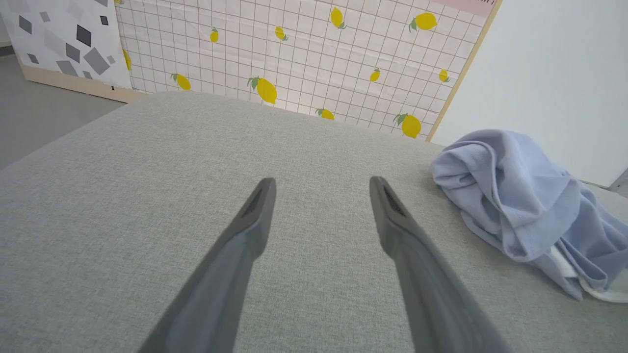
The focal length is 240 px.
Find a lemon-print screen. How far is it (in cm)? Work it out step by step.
Position in the image: (294, 49)
Edge pixels: (132, 70), (467, 70)
Apparent size = 467 − 132 = 335 px
Physical size ≈ 127.9 cm
Depth = focal length × physical size ÷ apparent size = 240 × 127.9 ÷ 335 = 91.6 cm
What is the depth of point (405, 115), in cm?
93.2
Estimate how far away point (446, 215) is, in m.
0.272
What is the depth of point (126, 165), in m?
0.250
